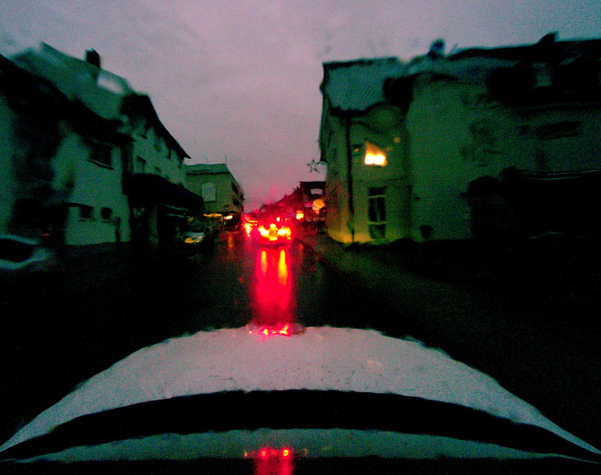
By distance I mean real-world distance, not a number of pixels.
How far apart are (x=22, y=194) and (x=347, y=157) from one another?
13857mm

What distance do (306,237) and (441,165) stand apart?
511 inches

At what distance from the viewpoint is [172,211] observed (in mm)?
21971

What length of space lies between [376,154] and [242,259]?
339 inches

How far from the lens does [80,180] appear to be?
12.6 metres

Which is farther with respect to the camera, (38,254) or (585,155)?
(585,155)

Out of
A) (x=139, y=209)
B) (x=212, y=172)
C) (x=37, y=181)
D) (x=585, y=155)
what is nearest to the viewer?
(x=37, y=181)

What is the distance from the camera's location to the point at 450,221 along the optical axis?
44.7 ft

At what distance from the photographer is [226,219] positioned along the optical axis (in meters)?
53.7

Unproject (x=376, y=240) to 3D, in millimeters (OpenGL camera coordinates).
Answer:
(3817, -141, -14338)

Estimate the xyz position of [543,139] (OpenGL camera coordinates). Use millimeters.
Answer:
(11672, 4712, -14028)

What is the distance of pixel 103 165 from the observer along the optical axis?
573 inches

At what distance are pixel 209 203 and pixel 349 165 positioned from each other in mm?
43863

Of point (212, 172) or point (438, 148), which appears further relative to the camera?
point (212, 172)

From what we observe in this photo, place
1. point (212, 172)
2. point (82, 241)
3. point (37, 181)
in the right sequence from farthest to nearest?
point (212, 172) → point (82, 241) → point (37, 181)

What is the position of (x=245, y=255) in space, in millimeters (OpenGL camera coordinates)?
(-2521, -802, -12563)

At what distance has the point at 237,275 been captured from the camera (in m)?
7.91

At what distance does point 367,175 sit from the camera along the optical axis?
14055 mm

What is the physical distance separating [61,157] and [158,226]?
27.1ft

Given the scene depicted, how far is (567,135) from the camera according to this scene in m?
13.8

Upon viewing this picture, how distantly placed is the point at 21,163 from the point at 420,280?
1388cm

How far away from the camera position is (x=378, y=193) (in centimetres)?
1443

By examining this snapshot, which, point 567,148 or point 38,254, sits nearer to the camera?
point 38,254
